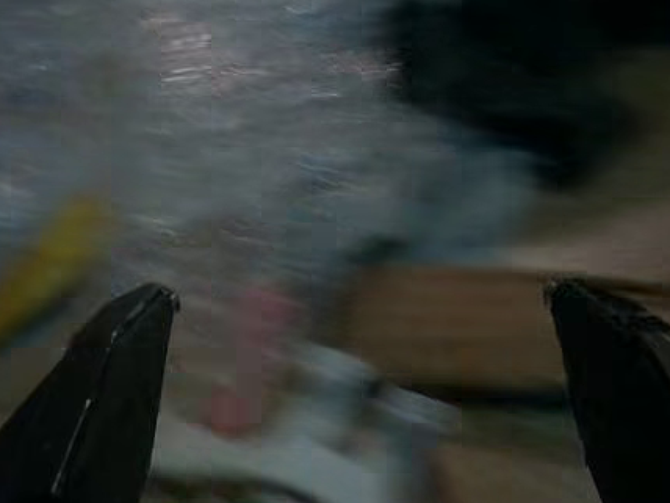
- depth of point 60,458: 6.7 centimetres
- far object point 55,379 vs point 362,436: Point 362,436
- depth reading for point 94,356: 8.1 centimetres
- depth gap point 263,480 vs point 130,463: 7.3 centimetres
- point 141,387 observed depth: 8.7 centimetres
